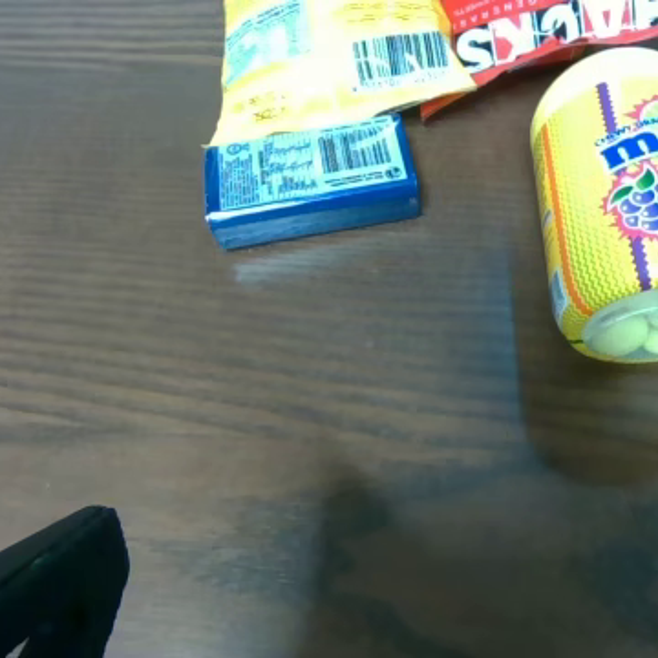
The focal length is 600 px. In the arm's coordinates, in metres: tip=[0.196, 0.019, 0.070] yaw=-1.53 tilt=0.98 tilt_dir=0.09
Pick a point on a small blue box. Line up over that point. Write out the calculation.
Small blue box: pixel (311, 178)
Where the gripper would land: (409, 595)
Offset right in the image ≈ -0.035 m
Offset up in the image ≈ 0.136 m
Image right, in the arm's axes = (cos(yaw), sin(yaw)) = (cos(-1.53), sin(-1.53)) = (0.041, -0.999)
Image up, in the arm's axes = (-sin(yaw), cos(yaw)) = (0.999, 0.041)
Move = offset right × image right + offset up × image up = -0.035 × (0.041, -0.999) + 0.136 × (0.999, 0.041) = (0.134, 0.041) m
Target = tip + move = (0.196, 0.019) + (0.134, 0.041) = (0.330, 0.060) m
Distance to move = √(0.134² + 0.041²) = 0.140 m
Lined up to begin with (within 0.02 m)? 0.140 ≥ 0.02, so no
